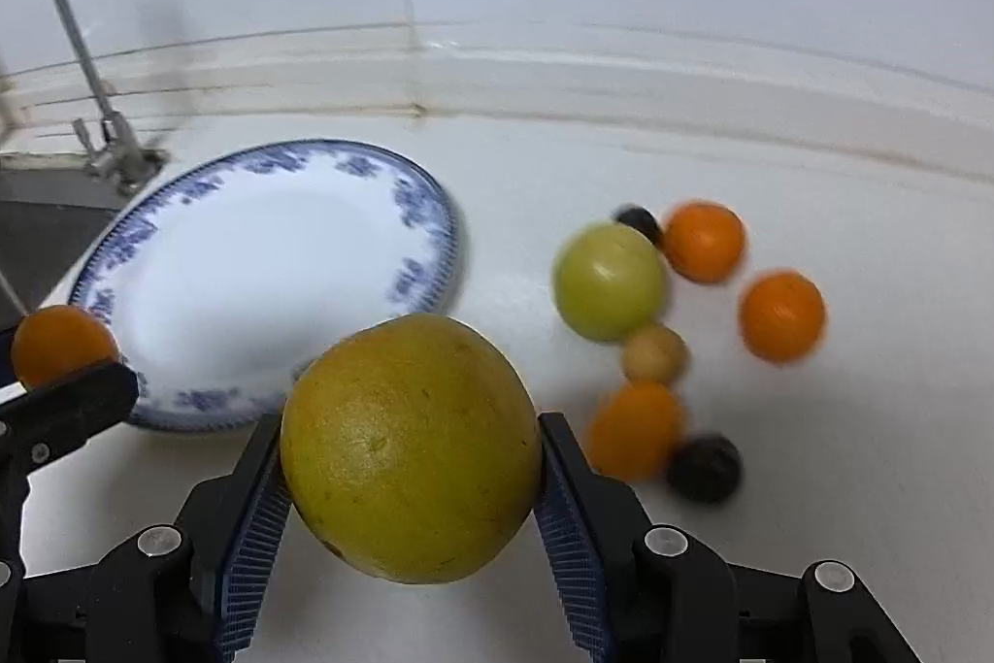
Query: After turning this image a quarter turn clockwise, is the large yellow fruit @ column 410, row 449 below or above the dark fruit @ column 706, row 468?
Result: above
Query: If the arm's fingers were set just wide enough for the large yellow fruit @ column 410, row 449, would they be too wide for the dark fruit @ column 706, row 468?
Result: yes
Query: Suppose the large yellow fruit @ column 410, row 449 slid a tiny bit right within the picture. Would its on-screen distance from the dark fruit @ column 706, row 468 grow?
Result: no
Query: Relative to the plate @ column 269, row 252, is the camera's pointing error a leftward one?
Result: no
